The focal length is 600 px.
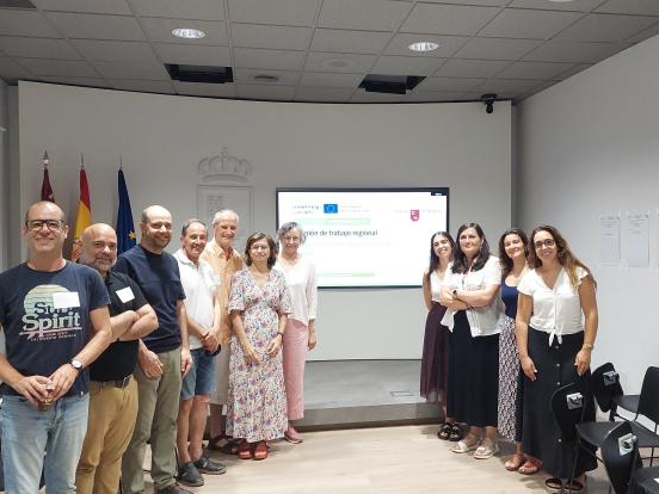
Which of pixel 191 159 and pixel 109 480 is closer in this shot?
pixel 109 480

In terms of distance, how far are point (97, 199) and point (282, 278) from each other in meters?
2.67

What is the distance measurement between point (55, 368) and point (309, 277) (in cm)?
218

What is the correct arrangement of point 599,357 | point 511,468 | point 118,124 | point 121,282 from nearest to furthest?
point 121,282 < point 511,468 < point 599,357 < point 118,124

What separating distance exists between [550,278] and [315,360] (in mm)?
3343

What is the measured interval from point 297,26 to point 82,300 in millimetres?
2526

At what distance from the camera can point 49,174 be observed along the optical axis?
5591 mm

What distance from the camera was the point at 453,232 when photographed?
6210 mm

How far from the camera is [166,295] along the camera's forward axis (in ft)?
9.90

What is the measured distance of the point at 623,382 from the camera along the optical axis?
4.58 metres

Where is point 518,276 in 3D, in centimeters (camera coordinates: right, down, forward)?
(123, 19, 379)

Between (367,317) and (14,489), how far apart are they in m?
4.23

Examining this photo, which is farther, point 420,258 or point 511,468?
point 420,258

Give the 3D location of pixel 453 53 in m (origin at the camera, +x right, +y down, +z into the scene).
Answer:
(0.97, -1.52, 4.61)

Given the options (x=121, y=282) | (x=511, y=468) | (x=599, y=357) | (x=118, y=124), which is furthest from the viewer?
(x=118, y=124)

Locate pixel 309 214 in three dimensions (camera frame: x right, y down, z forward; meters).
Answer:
(-0.20, -0.34, 6.15)

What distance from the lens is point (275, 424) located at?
3.91 metres

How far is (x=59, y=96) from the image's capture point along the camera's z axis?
223 inches

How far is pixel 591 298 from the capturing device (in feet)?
10.5

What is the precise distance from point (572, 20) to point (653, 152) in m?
1.15

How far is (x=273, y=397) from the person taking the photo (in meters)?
3.90

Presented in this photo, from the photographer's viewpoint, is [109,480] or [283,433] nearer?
[109,480]

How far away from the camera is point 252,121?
6.12 m
